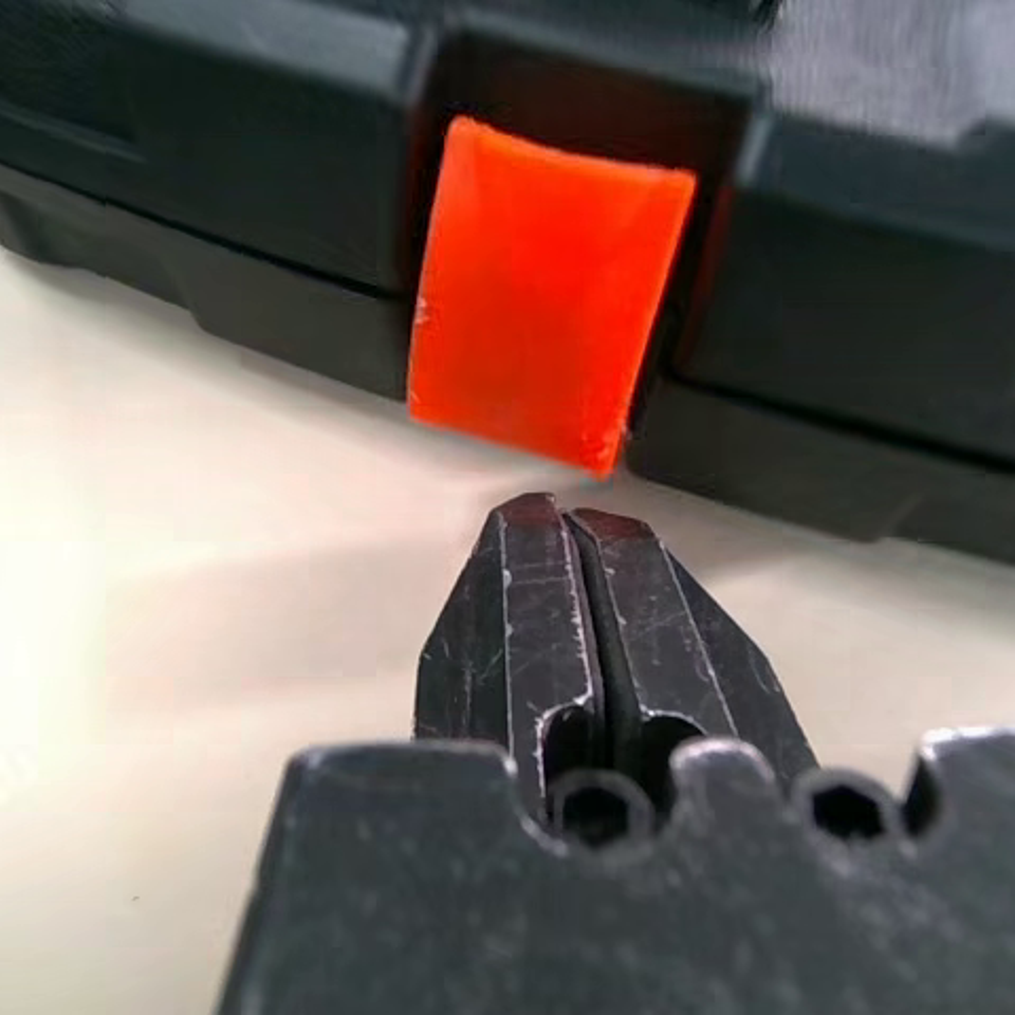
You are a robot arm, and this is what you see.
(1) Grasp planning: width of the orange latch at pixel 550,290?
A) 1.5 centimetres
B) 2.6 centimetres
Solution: B
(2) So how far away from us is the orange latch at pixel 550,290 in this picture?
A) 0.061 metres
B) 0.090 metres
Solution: B
